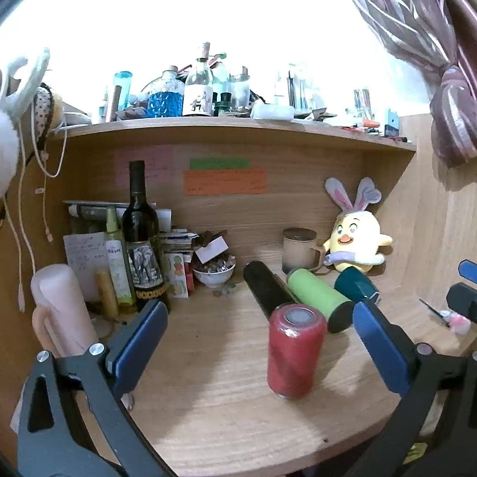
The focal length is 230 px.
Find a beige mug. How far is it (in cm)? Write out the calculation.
Pixel: (300, 247)
Edge pixels: (283, 250), (324, 250)
Size in pixels = 324 - 283 = 41 px
Actual size: about 10.7 cm
Distance from the camera = focal length * actual size / size in pixels = 230 * 10.7 / 41 = 60.0 cm
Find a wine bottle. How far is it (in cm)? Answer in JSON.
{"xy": [139, 219], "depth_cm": 34.3}
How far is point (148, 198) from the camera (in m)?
0.508
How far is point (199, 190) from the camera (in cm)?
54.1
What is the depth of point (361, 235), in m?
0.546
